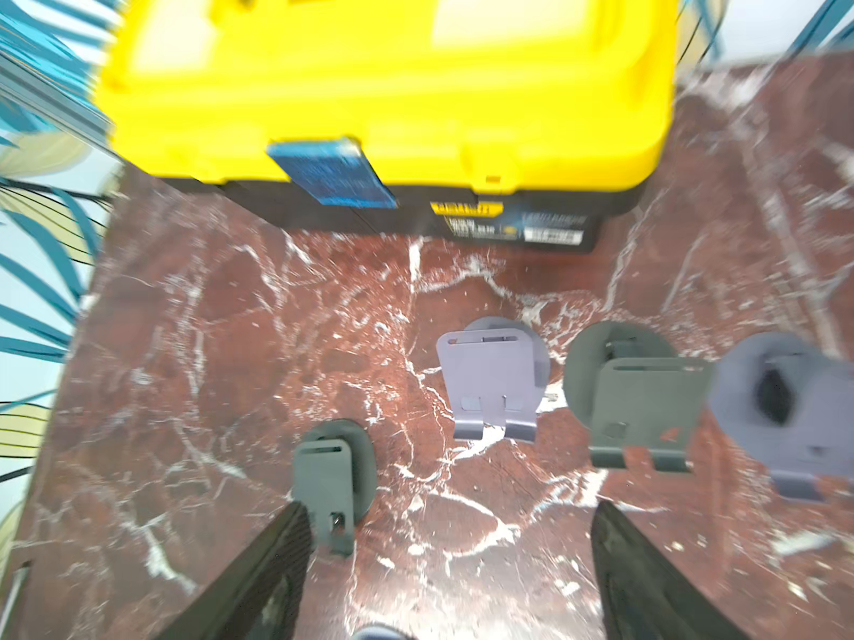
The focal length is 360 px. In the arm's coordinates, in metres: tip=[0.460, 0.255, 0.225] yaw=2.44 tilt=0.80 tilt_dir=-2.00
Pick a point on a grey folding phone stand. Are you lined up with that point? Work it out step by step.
Grey folding phone stand: pixel (634, 390)
Spot straight below the gripper: (516, 464)
Gap right in the image: about 0.075 m
Gap up in the image: about 0.044 m
Image right, in the arm's axes = (cos(yaw), sin(yaw)) = (cos(2.44), sin(2.44)) = (-0.764, 0.645)
Image up, in the arm's axes = (-sin(yaw), cos(yaw)) = (-0.645, -0.764)
Move = gap right * image right + gap up * image up = 0.075 * (-0.764, 0.645) + 0.044 * (-0.645, -0.764) = (-0.086, 0.015) m
Target = tip + move = (0.460, 0.255) + (-0.086, 0.015) = (0.374, 0.270) m
Distance to move = sqrt((-0.086)^2 + 0.015^2) = 0.087 m
Lined up (within 0.02 m)? 0.087 >= 0.02, so no
